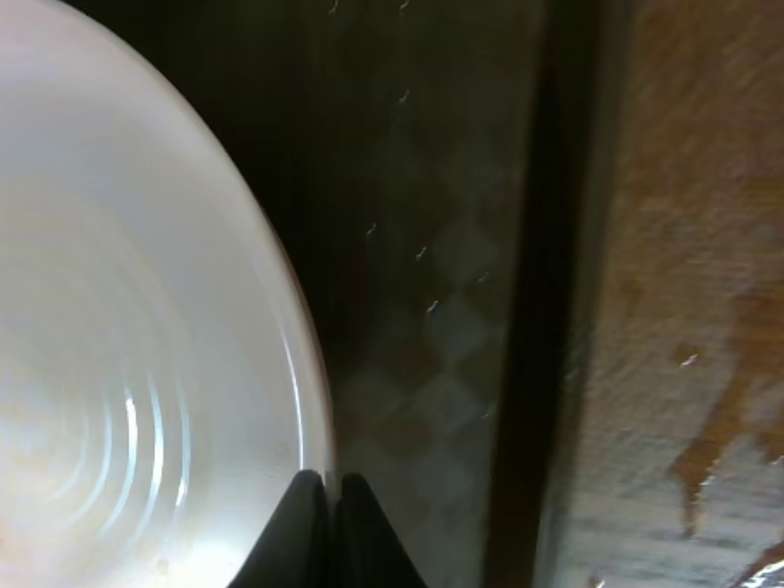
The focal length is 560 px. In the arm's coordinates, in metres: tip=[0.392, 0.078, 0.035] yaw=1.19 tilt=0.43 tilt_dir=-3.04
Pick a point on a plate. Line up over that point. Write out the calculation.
Plate: pixel (42, 332)
Where the gripper would land: (365, 430)
Error right in the image ≈ -0.082 m
Error up in the image ≈ 0.023 m
Image right, in the arm's axes = (cos(yaw), sin(yaw)) = (cos(1.19), sin(1.19)) = (0.372, 0.928)
Image up, in the arm's axes = (-sin(yaw), cos(yaw)) = (-0.928, 0.372)
Move = error right * image right + error up * image up = -0.082 * (0.372, 0.928) + 0.023 * (-0.928, 0.372) = (-0.052, -0.068) m
Target = tip + move = (0.392, 0.078) + (-0.052, -0.068) = (0.340, 0.010) m
Length of the move = sqrt((-0.052)^2 + (-0.068)^2) = 0.086 m
Lined up before moving (within 0.02 m)? 0.086 >= 0.02, so no
